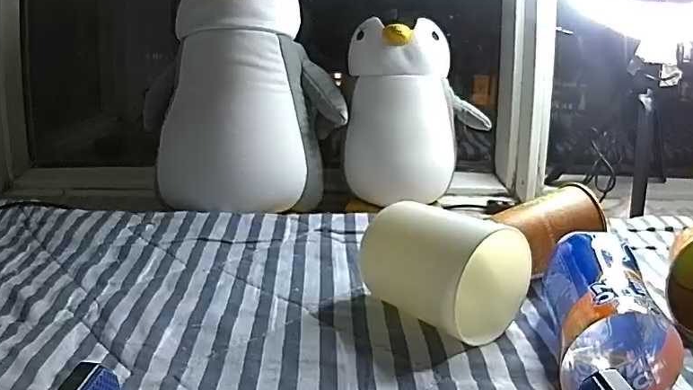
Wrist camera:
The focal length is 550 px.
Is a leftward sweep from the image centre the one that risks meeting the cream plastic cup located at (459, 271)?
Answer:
No.
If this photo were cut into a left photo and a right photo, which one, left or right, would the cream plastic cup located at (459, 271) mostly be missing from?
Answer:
Left.
